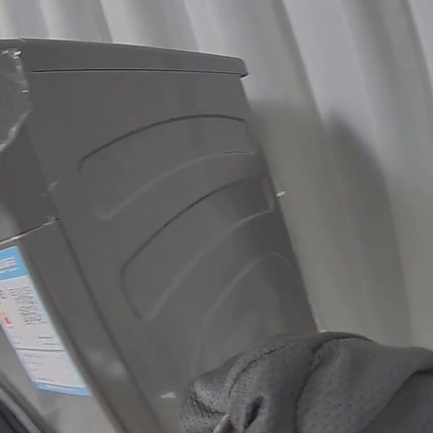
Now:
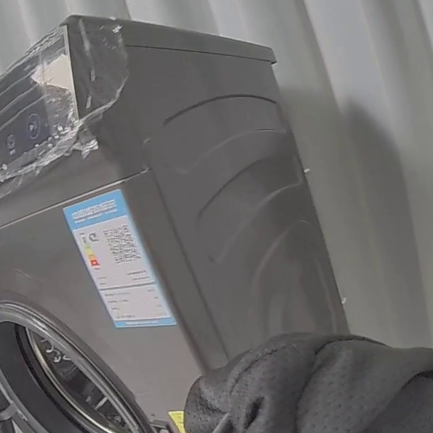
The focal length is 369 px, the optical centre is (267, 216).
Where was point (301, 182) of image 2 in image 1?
[272, 208]
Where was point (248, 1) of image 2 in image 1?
[223, 9]
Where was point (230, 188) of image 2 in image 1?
[172, 227]
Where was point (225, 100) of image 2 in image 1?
[172, 124]
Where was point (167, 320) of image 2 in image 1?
[79, 389]
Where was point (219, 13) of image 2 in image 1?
[196, 21]
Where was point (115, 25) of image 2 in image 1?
[15, 50]
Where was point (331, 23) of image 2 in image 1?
[312, 30]
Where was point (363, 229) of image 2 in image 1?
[348, 253]
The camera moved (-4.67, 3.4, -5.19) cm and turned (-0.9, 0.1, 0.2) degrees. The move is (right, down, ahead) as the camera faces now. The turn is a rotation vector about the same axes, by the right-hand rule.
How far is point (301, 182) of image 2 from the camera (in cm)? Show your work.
In image 1: (272, 208)
Lens distortion: small
Without the rotation = (272, 208) rotated by (0.9, -0.1, -0.2) degrees = (271, 202)
Shift in x = 271 - 301 = -30 px
Pixels from centre = 271 - 267 = 4 px
Depth = (focal length * move right - pixels from centre * move ahead) / shift = (369 * (-4.67) - 4 * (-5.19)) / (-30) = (-1723.23 - (-20.76)) / (-30) = -1702.47 / (-30) = 56.7 cm
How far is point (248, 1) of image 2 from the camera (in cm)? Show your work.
In image 1: (223, 9)
Lens distortion: too large to triangulate
Estimated depth ~ 65.2 cm
